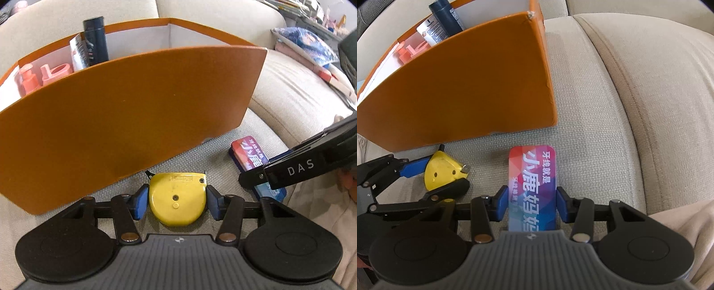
Compared with the yellow tape measure at [177, 198], is the floss box at [248, 154] farther from the camera?
(A) No (B) Yes
=> B
What's the depth to the orange box at [125, 111]?
(A) 112 millimetres (B) 25 millimetres (C) 52 millimetres
=> A
Estimate the real-world distance between the dark bottle at [96, 41] and the spot at pixel [276, 26].
(A) 955 millimetres (B) 2022 millimetres (C) 4280 millimetres
=> A
Estimate the camera's range to the dark bottle at [96, 41].
(A) 461 millimetres (B) 292 millimetres (C) 185 millimetres
=> C
How far into the scene is the spot at pixel [171, 118], counting from the camera?
(A) 143 millimetres (B) 262 millimetres
=> A
